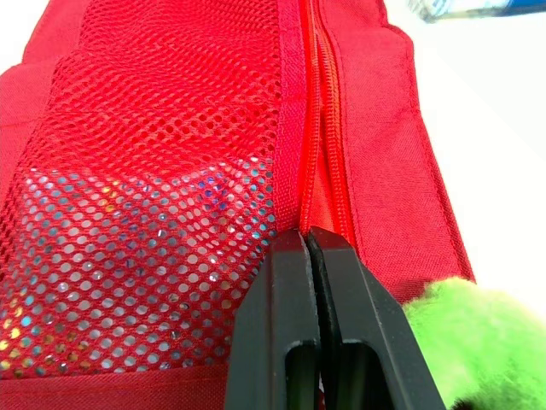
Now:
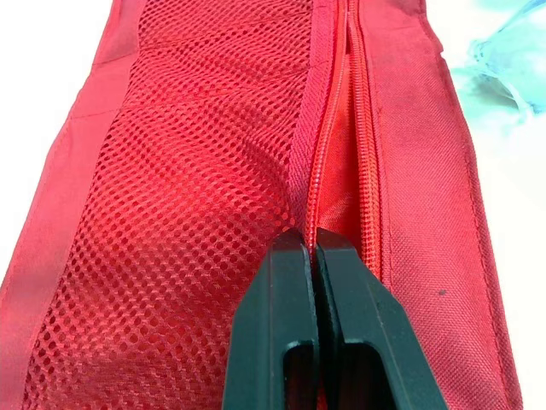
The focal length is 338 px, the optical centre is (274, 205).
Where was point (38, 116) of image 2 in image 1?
out of view
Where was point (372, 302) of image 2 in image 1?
on the gripper
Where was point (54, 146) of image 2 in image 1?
out of view
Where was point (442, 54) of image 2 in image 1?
out of view
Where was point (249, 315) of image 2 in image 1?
on the gripper
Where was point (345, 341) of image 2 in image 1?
on the gripper
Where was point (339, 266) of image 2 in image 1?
on the gripper
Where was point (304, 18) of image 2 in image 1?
out of view
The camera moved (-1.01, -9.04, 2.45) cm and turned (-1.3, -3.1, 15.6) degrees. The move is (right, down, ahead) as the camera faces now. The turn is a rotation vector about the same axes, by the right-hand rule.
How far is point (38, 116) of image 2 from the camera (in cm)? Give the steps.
Same point in image 1: out of view, so can't triangulate
Estimated depth ≈ 19.6 cm
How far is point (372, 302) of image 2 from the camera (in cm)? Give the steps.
Same point in image 1: it moves with the camera, so can't triangulate
Estimated depth ≈ 6.3 cm
